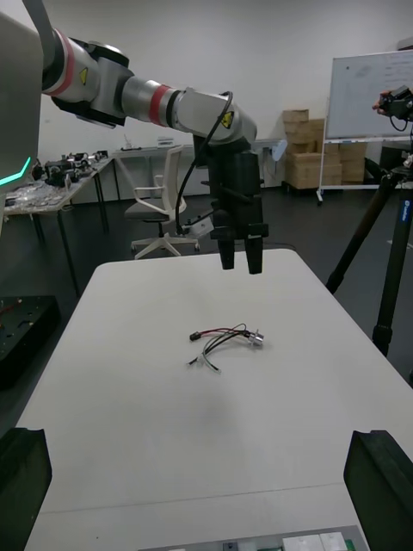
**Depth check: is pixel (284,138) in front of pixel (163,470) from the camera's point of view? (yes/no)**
No

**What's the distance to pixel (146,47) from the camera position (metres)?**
4.26 m

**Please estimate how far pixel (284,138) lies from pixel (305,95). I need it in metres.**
0.60 m

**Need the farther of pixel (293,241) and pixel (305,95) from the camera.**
Pixel (305,95)

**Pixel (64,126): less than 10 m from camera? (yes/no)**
Yes

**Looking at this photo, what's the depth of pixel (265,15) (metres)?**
4.21 m

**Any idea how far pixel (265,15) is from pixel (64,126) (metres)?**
2.93 m

